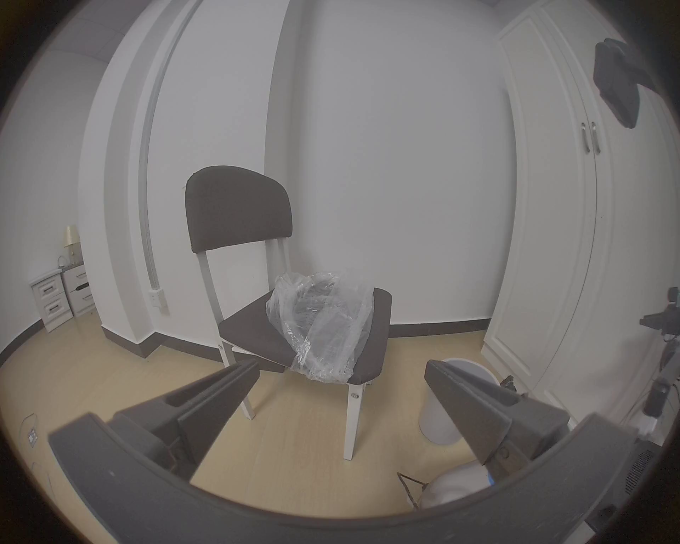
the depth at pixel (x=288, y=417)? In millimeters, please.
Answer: 560
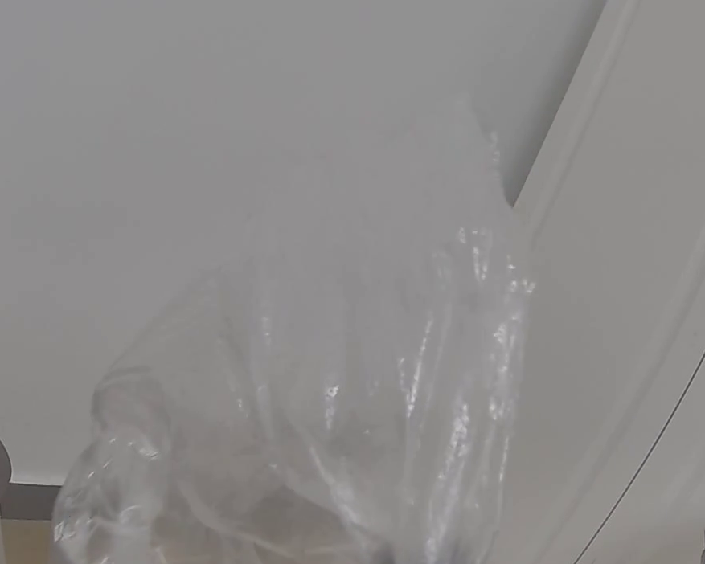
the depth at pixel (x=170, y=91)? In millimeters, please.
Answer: 578
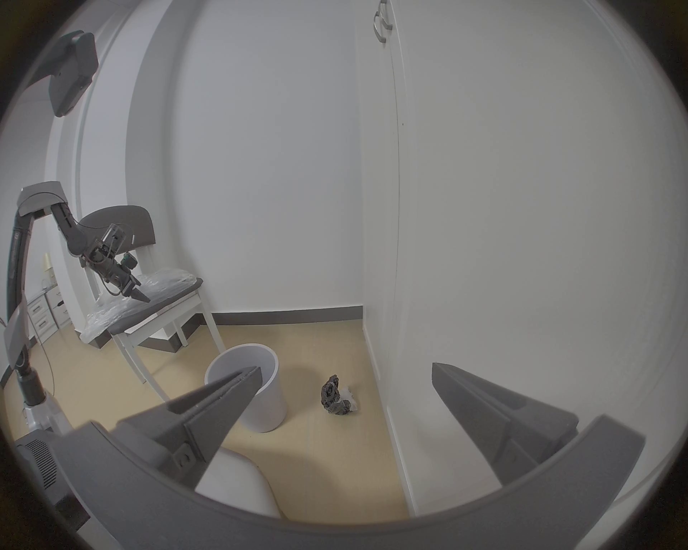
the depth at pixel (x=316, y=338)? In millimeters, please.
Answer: 957
